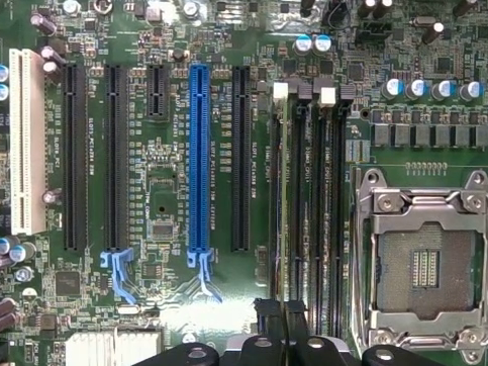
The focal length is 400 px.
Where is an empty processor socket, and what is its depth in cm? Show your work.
Location: (426, 265)
Edge pixels: (427, 348), (432, 188)
Apparent span = √((432 - 427)² + (348 - 188)²) = 160 px
Real span ≈ 8.3 cm
Distance = focal length · real span / apparent span = 400 · 8.3 / 160 = 20.8 cm
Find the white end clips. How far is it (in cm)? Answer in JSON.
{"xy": [281, 92], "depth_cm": 18.3}
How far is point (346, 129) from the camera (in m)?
0.204
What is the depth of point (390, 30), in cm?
19.5
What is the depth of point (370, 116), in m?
0.204
